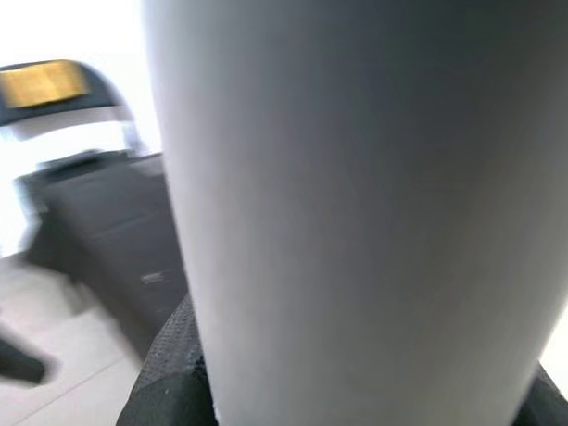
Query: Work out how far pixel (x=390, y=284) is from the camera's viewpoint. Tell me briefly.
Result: 5.0 centimeters from the camera.
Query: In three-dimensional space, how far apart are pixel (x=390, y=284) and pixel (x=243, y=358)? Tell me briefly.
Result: Estimated: 2.9 centimeters.
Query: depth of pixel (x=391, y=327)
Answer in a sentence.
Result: It's roughly 5.3 centimeters from the lens.
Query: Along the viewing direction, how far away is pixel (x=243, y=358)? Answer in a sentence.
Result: That's 6.3 centimeters.
